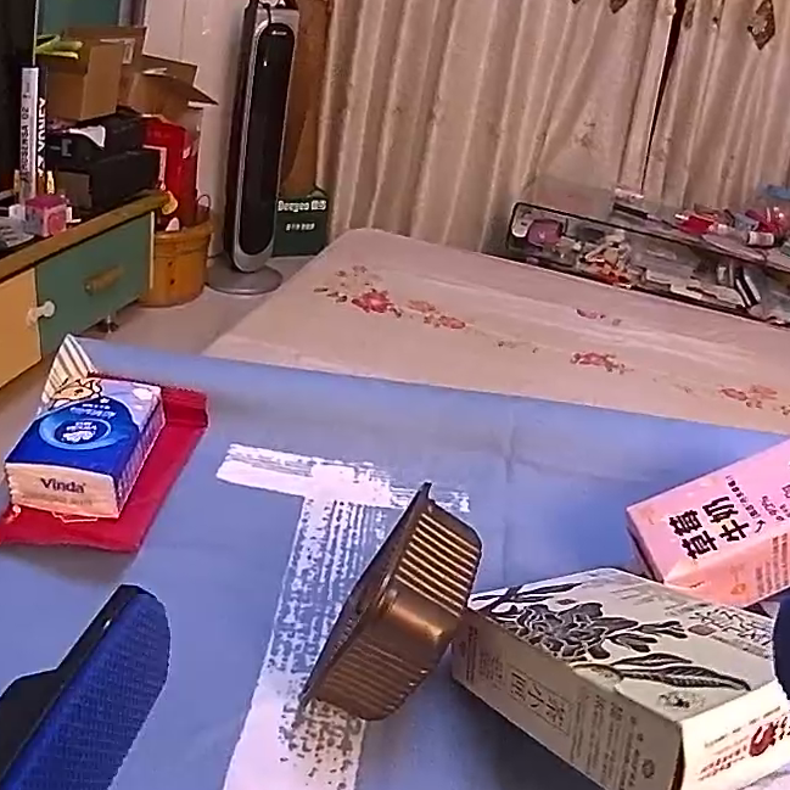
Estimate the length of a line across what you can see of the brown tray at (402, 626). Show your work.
True size: about 7.4 cm
Opposite edges: (344, 713), (461, 518)
Size in the image = sqrt((461 - 344)^2 + (713 - 518)^2) = 227 px
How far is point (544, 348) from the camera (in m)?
1.859
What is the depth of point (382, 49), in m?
2.548
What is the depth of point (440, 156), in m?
2.677
